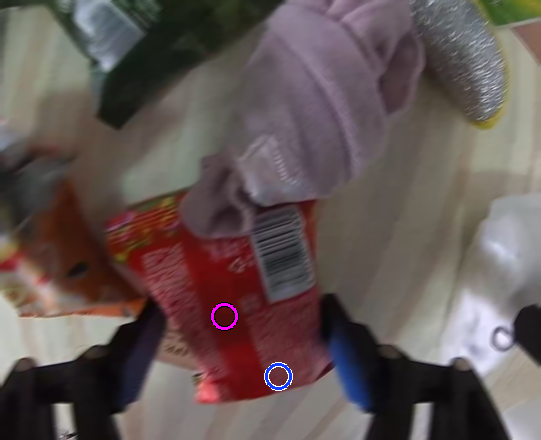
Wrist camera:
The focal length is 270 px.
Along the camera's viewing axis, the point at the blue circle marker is 11.0 centimetres out.
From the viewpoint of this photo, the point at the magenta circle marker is 9.8 centimetres away.
